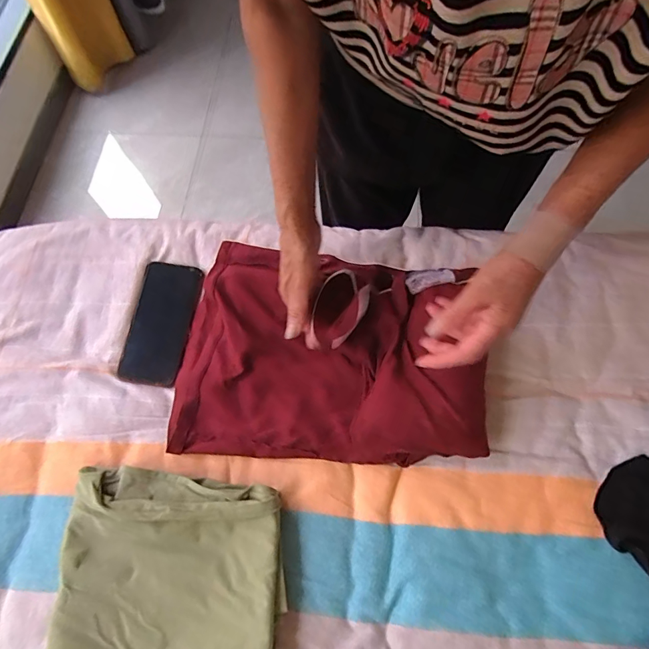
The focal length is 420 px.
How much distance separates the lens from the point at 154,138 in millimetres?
1513

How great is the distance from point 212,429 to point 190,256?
0.24m

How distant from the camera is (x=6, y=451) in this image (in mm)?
493

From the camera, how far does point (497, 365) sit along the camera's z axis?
51.2 centimetres

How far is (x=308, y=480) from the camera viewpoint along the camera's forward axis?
474 millimetres

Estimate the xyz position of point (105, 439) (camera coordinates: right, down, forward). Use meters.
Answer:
(-0.259, 0.137, 0.493)

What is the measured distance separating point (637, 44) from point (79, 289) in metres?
0.61

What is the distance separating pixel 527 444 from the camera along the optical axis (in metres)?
0.48

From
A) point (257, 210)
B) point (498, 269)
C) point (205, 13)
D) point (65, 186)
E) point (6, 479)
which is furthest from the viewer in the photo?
point (205, 13)

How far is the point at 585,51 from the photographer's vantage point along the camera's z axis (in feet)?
0.83

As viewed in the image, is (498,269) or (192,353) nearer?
(498,269)

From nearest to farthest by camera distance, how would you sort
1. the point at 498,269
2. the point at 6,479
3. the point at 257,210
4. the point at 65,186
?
the point at 498,269 → the point at 6,479 → the point at 257,210 → the point at 65,186

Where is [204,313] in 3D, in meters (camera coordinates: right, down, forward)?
(-0.155, -0.014, 0.542)

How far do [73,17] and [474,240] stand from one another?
1.53 m

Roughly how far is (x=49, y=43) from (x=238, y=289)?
153.9 cm

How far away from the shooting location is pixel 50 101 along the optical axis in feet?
4.80

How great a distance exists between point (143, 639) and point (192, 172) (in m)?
1.35

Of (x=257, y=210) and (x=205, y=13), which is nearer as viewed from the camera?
(x=257, y=210)

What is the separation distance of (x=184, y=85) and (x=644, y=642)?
1869 mm

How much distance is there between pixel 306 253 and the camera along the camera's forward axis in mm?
432

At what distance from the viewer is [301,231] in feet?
1.40

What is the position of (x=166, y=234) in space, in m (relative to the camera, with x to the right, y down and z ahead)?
(-0.221, -0.125, 0.585)
